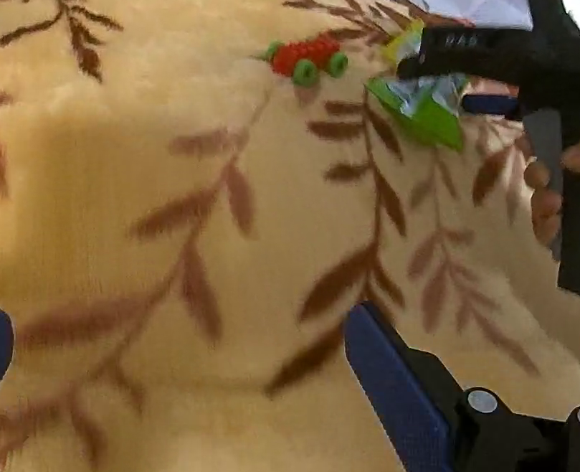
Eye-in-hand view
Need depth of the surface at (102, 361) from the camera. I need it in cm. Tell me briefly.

It's 16.0 cm away.

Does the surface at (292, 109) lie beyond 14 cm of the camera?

Yes.

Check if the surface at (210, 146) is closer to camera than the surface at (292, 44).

Yes.

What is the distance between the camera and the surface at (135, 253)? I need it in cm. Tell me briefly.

About 19.7 cm from the camera.

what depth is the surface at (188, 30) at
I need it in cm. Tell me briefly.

Looks like 31.3 cm.

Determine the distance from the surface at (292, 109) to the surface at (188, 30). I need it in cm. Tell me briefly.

I'd say 11.3 cm.

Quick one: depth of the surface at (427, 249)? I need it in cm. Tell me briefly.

It's roughly 27.0 cm from the lens.

